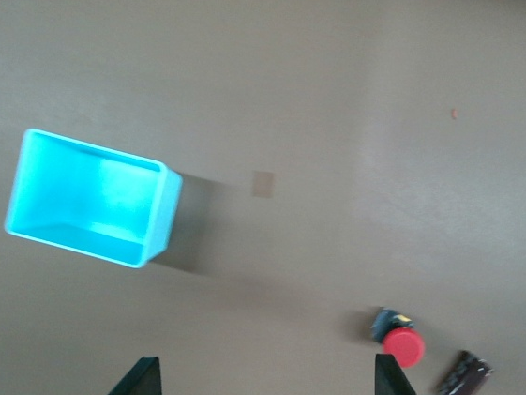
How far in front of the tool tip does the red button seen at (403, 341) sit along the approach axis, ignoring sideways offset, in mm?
178 mm
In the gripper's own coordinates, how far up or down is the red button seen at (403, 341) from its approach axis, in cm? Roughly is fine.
6 cm down
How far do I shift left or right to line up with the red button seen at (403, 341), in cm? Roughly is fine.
12 cm to the right
